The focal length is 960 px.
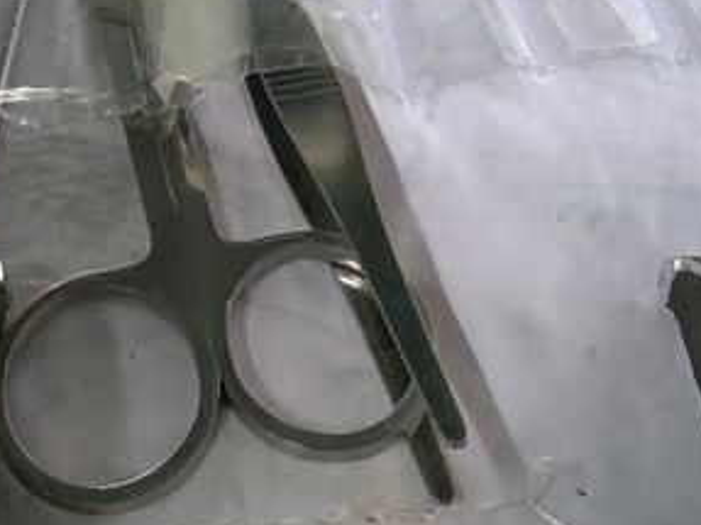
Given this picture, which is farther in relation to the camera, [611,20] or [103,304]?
[611,20]

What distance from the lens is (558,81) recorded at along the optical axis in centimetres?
12.0

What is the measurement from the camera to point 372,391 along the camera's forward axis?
3.70 inches

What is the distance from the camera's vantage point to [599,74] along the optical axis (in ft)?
0.396

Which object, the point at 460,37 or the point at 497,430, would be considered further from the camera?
the point at 460,37

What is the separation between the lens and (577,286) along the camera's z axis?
0.102 metres

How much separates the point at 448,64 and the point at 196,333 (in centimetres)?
4.9

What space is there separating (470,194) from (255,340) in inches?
1.22

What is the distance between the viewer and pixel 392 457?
9.0 centimetres

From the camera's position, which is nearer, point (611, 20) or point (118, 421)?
point (118, 421)

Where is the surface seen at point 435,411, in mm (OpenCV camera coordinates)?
(8, 14, 93)

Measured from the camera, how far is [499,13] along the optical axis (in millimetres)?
128

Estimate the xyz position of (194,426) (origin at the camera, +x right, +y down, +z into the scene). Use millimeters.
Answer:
(-15, 16, 92)

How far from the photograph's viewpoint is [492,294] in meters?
0.102

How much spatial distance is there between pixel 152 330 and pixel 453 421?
0.031 metres

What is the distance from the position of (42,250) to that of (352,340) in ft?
0.114

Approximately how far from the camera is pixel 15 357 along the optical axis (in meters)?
0.094

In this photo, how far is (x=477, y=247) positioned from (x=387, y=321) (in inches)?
0.55

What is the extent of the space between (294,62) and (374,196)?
23 mm

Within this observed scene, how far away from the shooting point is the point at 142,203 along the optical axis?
0.349 feet

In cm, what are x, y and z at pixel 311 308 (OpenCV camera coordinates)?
(-0.4, 0.5, 10.0)
